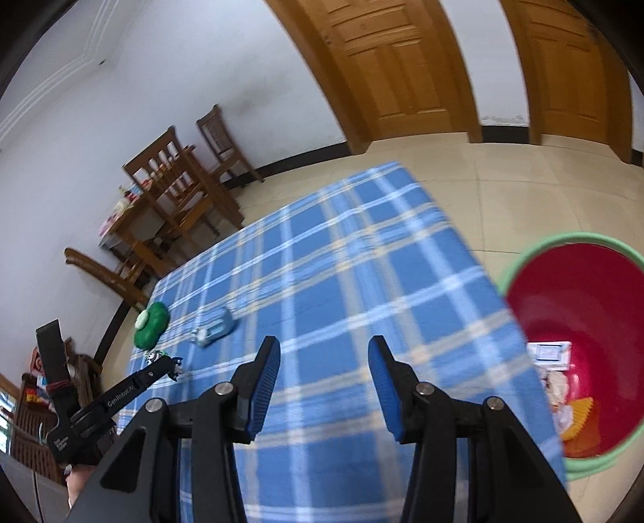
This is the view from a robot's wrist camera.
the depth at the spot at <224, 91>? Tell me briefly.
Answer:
The camera sees the spot at <224, 91> at a depth of 1.52 metres.
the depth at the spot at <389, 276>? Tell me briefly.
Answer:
The camera sees the spot at <389, 276> at a depth of 0.22 metres.
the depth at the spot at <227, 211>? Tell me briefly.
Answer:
The camera sees the spot at <227, 211> at a depth of 1.59 metres.
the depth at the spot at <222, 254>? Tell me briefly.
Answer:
The camera sees the spot at <222, 254> at a depth of 0.40 metres.
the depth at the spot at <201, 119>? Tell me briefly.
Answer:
The camera sees the spot at <201, 119> at a depth of 1.78 metres.
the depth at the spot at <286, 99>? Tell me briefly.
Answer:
The camera sees the spot at <286, 99> at a depth of 1.49 metres.
